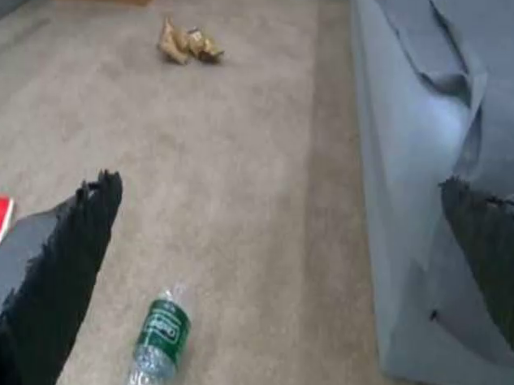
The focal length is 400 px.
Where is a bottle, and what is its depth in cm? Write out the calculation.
Location: (166, 328)
Endpoints: (132, 362), (173, 375)
Apparent size = sqrt((173 - 132)^2 + (375 - 362)^2) = 43 px
Physical size ≈ 5.2 cm
Depth = focal length * physical size / apparent size = 400 * 5.2 / 43 = 48.4 cm
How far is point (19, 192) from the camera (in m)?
0.78
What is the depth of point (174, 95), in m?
1.08
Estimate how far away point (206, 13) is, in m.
1.54
